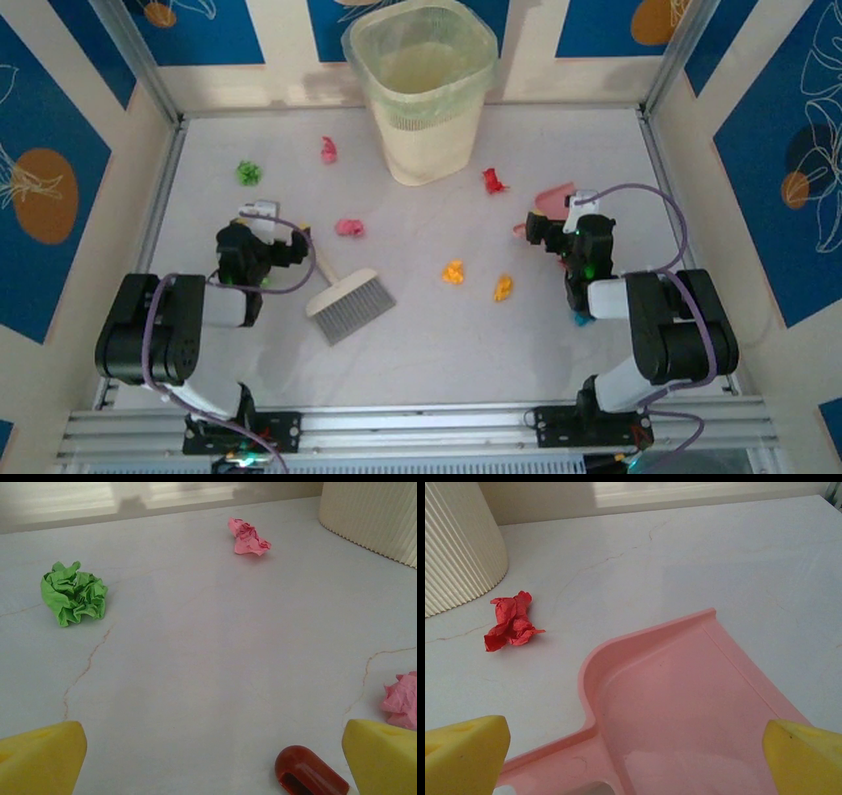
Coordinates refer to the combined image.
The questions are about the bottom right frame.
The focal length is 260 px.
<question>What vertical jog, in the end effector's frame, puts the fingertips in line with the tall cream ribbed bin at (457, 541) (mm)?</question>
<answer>The TCP, moving up or down in the tool frame to center on the tall cream ribbed bin at (457, 541), needs to go 48 millimetres up.</answer>
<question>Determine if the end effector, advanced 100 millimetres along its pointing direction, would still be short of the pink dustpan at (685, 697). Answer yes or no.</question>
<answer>No.</answer>
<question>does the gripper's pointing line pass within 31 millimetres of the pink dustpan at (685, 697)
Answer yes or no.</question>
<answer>No.</answer>
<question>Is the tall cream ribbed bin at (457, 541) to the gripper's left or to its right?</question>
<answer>The lateral correction needed for the tall cream ribbed bin at (457, 541) is to the left.</answer>
